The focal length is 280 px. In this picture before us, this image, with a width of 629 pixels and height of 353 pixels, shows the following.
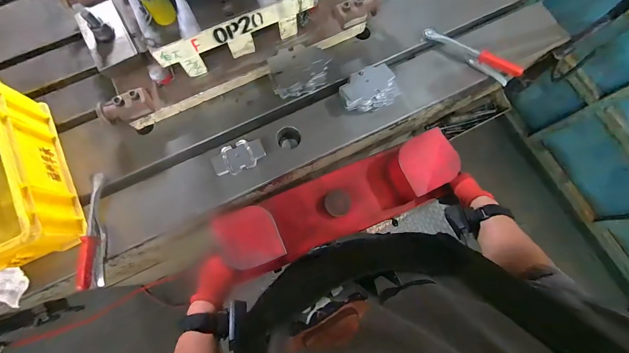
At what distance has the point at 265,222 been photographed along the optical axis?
56.3cm

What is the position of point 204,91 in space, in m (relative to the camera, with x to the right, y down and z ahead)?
(-0.232, -0.180, 0.590)

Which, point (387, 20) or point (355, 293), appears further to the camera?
point (387, 20)

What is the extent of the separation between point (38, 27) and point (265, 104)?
602 millimetres

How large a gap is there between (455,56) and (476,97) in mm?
184

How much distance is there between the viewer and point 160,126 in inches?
23.80

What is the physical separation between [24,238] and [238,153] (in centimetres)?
36.0

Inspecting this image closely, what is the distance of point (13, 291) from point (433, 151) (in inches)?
33.67

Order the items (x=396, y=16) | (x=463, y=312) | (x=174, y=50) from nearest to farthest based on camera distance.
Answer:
1. (x=463, y=312)
2. (x=174, y=50)
3. (x=396, y=16)

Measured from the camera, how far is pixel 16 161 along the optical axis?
0.466 m

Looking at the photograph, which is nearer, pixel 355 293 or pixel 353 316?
pixel 353 316

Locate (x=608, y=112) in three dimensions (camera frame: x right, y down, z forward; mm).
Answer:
(1547, -334, 1468)

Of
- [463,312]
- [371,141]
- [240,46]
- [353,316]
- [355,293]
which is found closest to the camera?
[463,312]

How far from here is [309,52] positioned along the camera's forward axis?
0.589 metres

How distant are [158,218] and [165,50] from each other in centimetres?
32.5

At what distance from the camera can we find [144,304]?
2.159m

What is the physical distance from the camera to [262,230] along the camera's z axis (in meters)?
0.561

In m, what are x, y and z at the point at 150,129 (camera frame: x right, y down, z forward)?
(-0.356, -0.103, 0.605)

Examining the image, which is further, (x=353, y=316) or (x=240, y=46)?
(x=240, y=46)

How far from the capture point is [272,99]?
622mm

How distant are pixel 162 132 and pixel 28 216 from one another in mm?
259

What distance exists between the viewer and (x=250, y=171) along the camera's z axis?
60.5 centimetres

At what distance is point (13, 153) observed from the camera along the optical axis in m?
0.470
